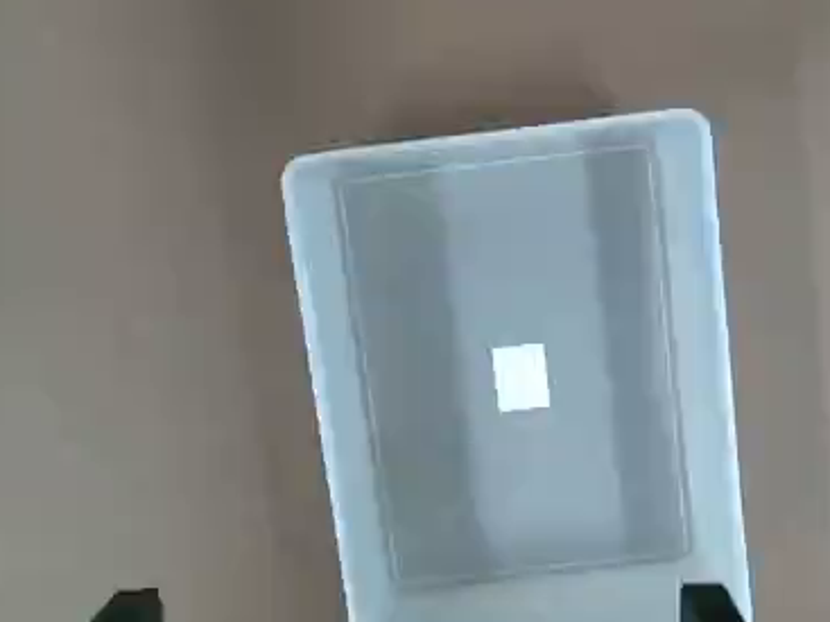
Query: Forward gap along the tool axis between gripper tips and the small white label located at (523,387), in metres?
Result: 0.442 m
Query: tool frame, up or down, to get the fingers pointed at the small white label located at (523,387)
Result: down
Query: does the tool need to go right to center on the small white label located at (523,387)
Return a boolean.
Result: true
